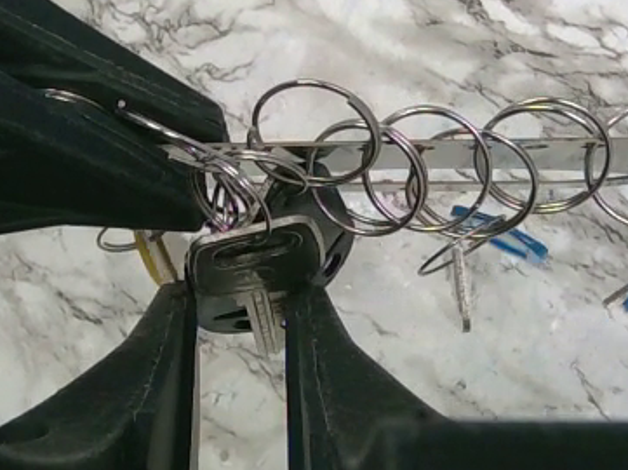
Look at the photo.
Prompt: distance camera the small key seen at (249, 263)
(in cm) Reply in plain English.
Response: The depth of the small key seen at (249, 263) is 12.5 centimeters.

